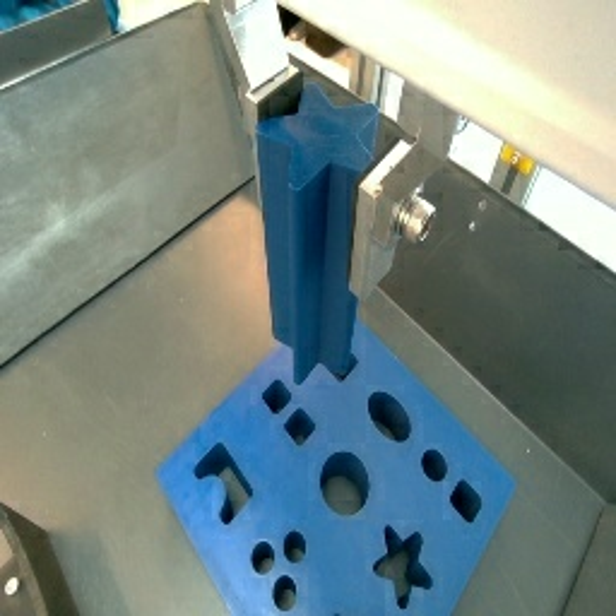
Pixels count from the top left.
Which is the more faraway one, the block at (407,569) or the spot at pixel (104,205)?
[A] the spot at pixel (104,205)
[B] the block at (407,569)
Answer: A
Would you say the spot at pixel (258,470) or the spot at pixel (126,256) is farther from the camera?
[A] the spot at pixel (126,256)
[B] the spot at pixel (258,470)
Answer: A
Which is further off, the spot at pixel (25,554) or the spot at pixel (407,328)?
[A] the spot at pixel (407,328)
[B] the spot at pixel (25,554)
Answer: A
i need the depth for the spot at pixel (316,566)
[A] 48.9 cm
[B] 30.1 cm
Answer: B
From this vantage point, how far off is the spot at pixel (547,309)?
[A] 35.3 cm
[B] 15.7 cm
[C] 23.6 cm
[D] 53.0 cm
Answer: A
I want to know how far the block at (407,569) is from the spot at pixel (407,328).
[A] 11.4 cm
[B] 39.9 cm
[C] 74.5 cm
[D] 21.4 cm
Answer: D
